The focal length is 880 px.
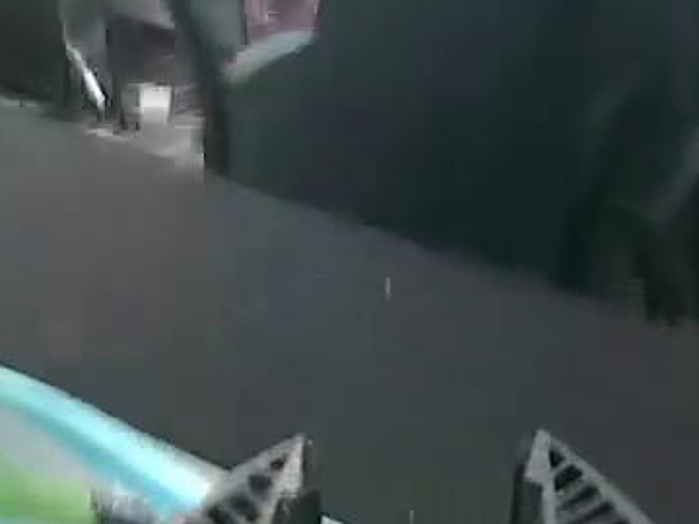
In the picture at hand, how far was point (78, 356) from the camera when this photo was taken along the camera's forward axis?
0.467m

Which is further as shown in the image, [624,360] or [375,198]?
[375,198]

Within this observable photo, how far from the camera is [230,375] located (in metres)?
0.453

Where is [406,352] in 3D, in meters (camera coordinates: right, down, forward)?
(0.030, 0.048, 0.465)

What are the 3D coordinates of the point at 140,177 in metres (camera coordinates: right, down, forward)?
(-0.144, -0.058, 0.622)

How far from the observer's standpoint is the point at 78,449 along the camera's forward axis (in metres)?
0.189

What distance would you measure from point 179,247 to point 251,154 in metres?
0.308

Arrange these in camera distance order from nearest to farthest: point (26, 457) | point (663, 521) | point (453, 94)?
1. point (26, 457)
2. point (663, 521)
3. point (453, 94)

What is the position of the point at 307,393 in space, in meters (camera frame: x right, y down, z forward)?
(-0.021, 0.066, 0.441)

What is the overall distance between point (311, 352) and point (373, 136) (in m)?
0.359

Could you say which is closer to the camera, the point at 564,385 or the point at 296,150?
the point at 564,385

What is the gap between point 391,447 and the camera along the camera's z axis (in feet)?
1.344

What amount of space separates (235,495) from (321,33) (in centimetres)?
68.3

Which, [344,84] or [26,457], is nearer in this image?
[26,457]

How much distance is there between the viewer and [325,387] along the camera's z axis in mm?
443

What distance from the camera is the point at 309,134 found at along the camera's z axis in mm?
808

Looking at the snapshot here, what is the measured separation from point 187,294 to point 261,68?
1.125 feet

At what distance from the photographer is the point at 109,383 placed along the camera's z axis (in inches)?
17.66

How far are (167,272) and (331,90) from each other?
1.014ft

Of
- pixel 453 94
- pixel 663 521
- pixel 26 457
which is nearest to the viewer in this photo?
pixel 26 457

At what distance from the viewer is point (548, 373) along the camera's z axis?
0.450 metres

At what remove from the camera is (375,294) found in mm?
509

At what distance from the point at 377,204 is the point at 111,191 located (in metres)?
0.289
